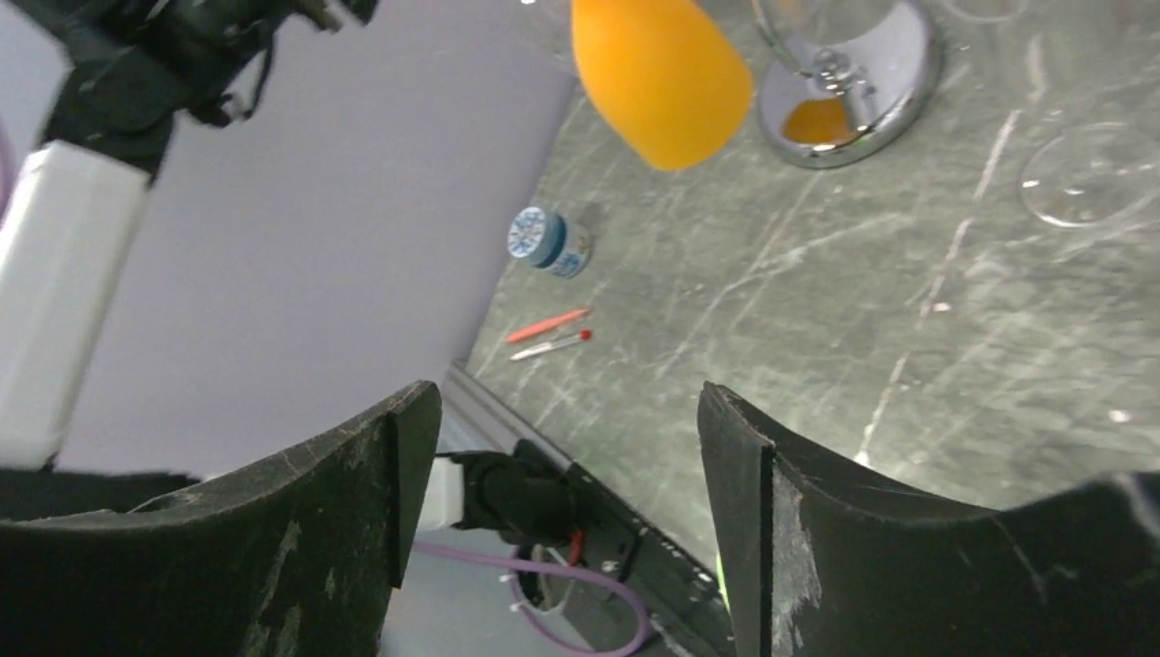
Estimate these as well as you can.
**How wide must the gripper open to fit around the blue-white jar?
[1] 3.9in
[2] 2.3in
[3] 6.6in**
2

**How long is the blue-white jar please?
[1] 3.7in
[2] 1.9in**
1

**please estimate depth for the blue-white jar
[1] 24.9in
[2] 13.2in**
1

